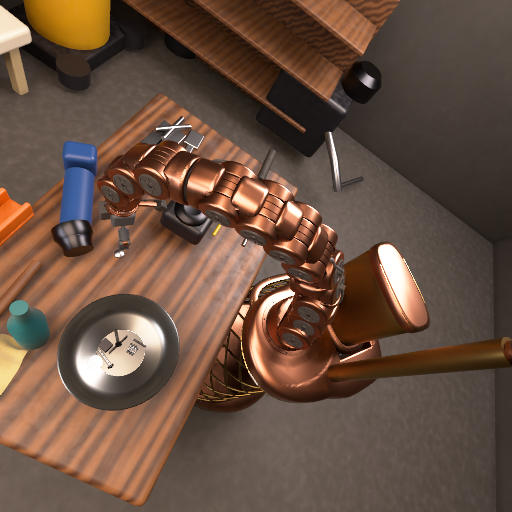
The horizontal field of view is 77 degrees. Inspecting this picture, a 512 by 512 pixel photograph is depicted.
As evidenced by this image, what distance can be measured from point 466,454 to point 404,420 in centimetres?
54.5

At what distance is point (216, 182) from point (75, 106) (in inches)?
76.44

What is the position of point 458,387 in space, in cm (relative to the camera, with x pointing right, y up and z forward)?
(148.6, -96.5, 234.2)

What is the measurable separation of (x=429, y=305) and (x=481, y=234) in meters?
1.32

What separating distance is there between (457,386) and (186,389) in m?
2.29

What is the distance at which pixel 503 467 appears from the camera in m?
2.16

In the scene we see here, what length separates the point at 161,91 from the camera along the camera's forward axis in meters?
2.28

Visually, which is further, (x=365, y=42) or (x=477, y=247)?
(x=477, y=247)

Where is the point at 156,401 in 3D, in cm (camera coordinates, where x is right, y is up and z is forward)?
(-26.7, -39.1, 85.8)

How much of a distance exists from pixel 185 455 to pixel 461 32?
119.32 inches

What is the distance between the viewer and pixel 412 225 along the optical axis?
113.00 inches

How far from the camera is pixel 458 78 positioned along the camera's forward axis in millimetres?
2335

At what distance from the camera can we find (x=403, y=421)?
203.7 cm

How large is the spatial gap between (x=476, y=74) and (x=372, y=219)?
122.1 cm

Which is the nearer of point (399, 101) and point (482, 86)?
point (482, 86)

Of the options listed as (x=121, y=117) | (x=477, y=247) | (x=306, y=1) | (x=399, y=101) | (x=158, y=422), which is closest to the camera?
(x=158, y=422)

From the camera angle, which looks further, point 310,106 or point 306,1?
point 310,106

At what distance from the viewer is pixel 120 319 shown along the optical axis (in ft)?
2.89

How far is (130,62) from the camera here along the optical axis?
226.3 cm

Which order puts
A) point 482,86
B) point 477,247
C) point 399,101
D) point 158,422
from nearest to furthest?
point 158,422, point 482,86, point 399,101, point 477,247

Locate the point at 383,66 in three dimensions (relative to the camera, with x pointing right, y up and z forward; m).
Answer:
(0.984, 1.463, 2.463)

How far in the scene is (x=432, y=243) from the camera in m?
2.89

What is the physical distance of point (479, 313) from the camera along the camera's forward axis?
2.77 m
